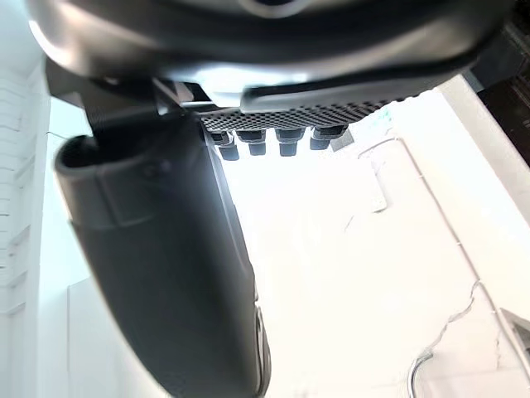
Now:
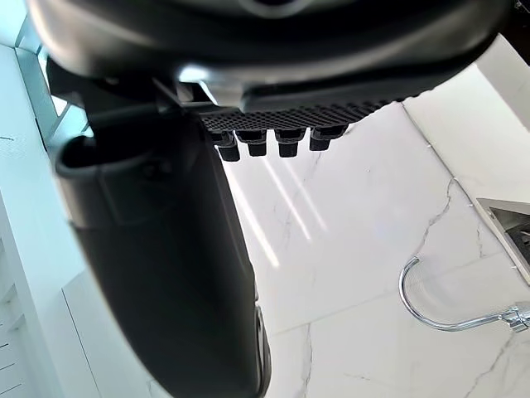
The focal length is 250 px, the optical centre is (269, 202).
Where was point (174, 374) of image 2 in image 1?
on the gripper
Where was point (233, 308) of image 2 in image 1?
on the gripper
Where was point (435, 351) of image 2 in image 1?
out of view
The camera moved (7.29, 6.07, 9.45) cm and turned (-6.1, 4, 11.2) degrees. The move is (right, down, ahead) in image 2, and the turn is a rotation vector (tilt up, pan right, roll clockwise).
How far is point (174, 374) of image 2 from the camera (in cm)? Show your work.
In image 1: it moves with the camera, so can't triangulate
Depth ~ 6.0 cm
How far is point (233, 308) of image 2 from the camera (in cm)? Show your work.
In image 1: it moves with the camera, so can't triangulate
Depth ~ 6.4 cm
